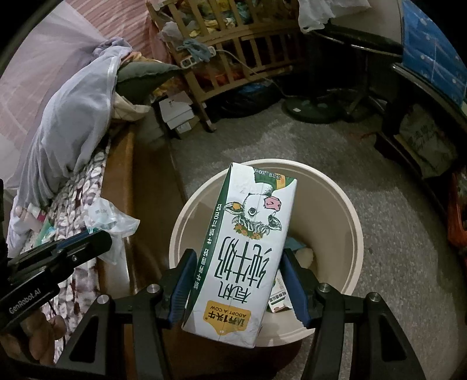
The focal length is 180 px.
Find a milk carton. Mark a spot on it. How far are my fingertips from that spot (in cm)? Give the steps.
Where the fingertips would meet: at (236, 257), depth ≈ 12.9 cm
Milk carton: at (248, 248), depth ≈ 10.1 cm
Forward = object depth − fingertip depth = 10.1 − 12.9 = -2.8 cm
Right of the fingertips ≈ 0.6 cm
Down from the fingertips ≈ -1.3 cm
Distance = √(forward² + right² + down²) = √((-2.8)² + 0.6² + (-1.3)²) = 3.1 cm
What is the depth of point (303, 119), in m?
0.82
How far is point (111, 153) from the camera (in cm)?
31.6
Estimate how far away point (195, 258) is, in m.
0.11
